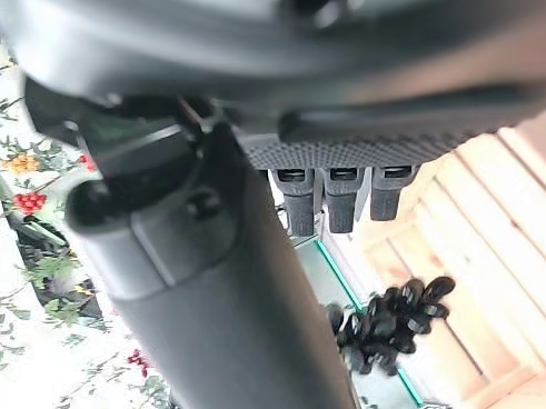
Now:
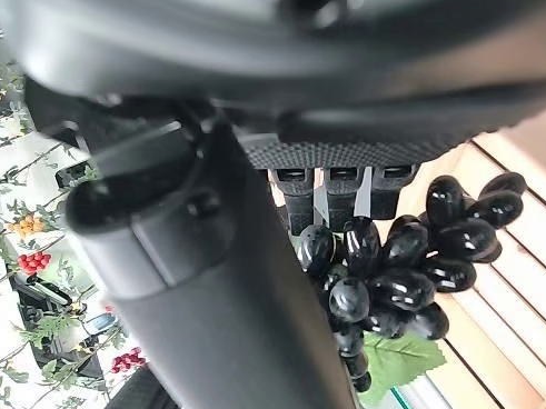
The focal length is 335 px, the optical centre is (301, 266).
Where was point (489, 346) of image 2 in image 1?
[474, 312]
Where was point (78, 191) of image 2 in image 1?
on the gripper
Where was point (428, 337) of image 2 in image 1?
moved
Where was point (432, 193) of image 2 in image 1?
moved
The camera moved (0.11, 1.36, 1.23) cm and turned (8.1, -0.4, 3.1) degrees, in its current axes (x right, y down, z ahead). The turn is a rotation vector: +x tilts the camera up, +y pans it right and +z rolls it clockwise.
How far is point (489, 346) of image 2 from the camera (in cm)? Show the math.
In image 1: (474, 312)
Lens distortion: small
With the camera's turn undone = (474, 312) rotated by (-8.1, 0.4, -3.1) degrees = (486, 352)
Disparity in y = 352 - 346 = 6 px, too small to triangulate
Estimated depth ~ 56.4 cm
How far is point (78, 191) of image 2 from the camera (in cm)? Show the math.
In image 1: it moves with the camera, so can't triangulate
Estimated depth ~ 5.6 cm
